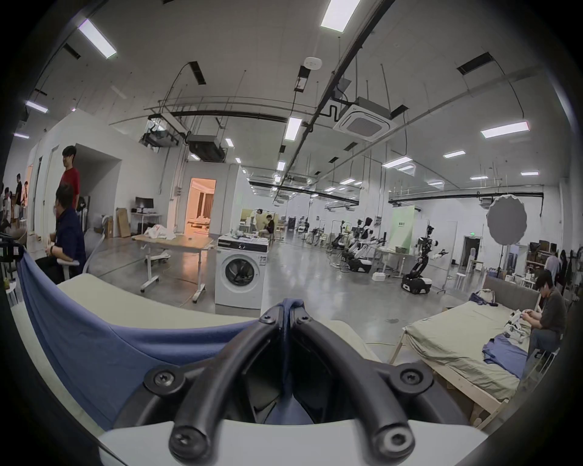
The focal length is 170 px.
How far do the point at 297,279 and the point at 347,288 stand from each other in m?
1.038

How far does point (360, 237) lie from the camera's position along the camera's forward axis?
487.3 cm

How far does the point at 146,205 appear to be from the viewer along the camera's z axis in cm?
441.4

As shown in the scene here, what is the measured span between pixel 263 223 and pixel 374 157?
5656 mm

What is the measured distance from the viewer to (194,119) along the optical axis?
15.892 feet

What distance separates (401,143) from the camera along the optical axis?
18.961 ft

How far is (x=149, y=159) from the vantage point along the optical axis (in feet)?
14.750

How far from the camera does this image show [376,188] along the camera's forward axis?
256.79 inches

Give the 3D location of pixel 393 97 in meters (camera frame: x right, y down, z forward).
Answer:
(3.046, -4.049, 3.484)

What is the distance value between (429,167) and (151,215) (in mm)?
12457

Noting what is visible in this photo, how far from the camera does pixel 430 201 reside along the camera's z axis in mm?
7553

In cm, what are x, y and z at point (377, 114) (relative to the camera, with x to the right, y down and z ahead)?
(157.7, -217.4, 240.8)

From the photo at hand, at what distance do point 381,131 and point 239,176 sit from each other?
5.596 metres

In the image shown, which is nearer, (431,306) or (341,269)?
(431,306)

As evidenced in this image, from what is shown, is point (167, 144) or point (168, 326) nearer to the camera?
point (168, 326)

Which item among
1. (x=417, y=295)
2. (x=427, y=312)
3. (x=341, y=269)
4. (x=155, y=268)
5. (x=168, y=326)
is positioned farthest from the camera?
(x=341, y=269)

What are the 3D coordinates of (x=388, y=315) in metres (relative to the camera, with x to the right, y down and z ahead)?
(1.424, 1.218, 2.102)

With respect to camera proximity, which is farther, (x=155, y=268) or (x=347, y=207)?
(x=347, y=207)

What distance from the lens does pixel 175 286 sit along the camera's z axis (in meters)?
2.065

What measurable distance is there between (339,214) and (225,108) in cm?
696.3

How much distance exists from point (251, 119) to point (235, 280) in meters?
7.001

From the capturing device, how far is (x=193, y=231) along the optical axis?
21.732ft

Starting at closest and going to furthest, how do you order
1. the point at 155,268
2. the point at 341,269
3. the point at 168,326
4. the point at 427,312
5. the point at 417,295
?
the point at 168,326, the point at 427,312, the point at 155,268, the point at 417,295, the point at 341,269
